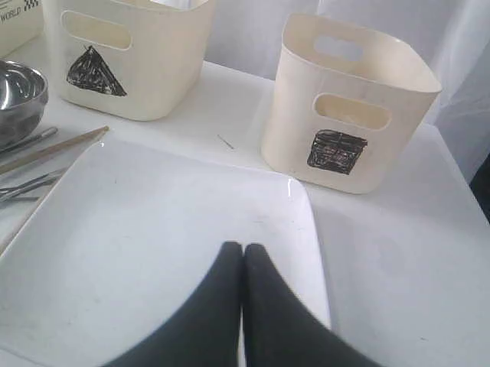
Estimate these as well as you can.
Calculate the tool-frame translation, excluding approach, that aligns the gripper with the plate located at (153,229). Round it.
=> 7 cm to the left and 7 cm down.
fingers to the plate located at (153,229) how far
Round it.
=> 18 cm.
